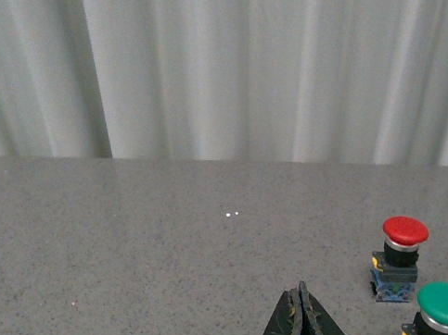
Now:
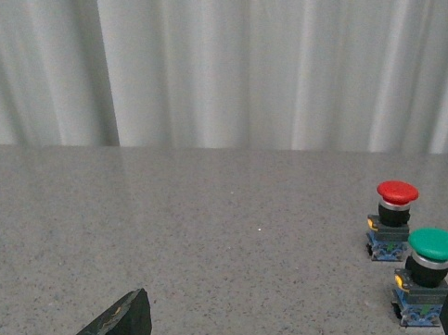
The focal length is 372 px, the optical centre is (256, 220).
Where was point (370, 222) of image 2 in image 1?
[375, 261]
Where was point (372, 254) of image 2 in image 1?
[376, 294]
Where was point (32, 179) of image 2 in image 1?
[18, 197]
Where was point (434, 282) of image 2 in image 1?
out of view
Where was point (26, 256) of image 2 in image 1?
[4, 295]
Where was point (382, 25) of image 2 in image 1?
[390, 31]
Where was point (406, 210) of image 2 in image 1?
[414, 251]
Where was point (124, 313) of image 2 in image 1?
on the gripper
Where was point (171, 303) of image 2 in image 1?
out of view
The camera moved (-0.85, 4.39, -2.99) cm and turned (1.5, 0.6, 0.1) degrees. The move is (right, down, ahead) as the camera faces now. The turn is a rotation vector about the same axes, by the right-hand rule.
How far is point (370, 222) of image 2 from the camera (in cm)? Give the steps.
Match in image 1: (375, 261)
Lens distortion: small
Without the rotation = (375, 261) rotated by (-1.5, -0.6, -0.1) degrees = (371, 271)
Parallax in y = 271 - 222 = 49 px
Pixels from centre = 271 - 220 = 51 px
Depth = (focal length * move down - pixels from centre * move ahead) / parallax = (372 * 4.39 - 51 * (-2.99)) / 49 = (1633.08 - (-152.49)) / 49 = 1785.57 / 49 = 36.4 cm
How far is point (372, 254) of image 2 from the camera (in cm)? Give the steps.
Match in image 1: (376, 294)
Lens distortion: small
Without the rotation = (376, 294) rotated by (-1.5, -0.6, -0.1) degrees = (373, 304)
Parallax in y = 304 - 254 = 50 px
Pixels from centre = 304 - 220 = 84 px
Depth = (focal length * move down - pixels from centre * move ahead) / parallax = (372 * 4.39 - 84 * (-2.99)) / 50 = (1633.08 - (-251.16)) / 50 = 1884.24 / 50 = 37.7 cm
